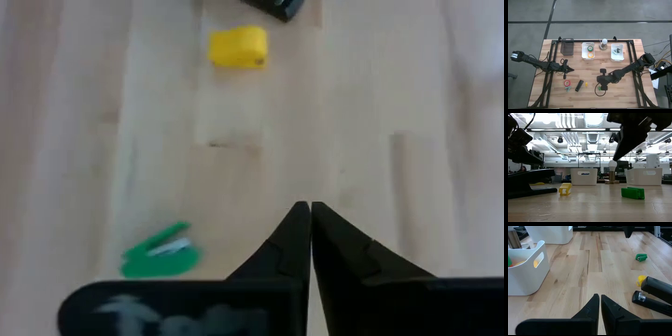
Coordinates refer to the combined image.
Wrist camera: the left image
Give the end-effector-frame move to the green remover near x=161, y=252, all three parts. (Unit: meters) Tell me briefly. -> 0.078 metres left, 0.044 metres down and 0.040 metres forward to get there.
